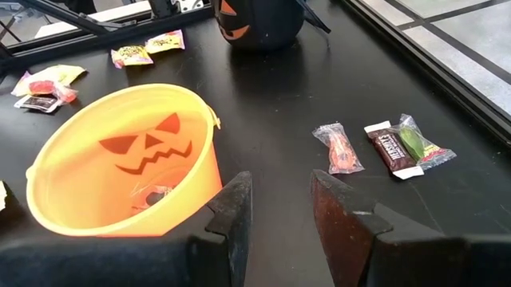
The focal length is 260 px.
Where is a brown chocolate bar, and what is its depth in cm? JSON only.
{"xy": [402, 164], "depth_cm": 27.8}
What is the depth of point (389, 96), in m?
0.35
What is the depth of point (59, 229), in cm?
16.4
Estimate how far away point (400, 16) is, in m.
1.94
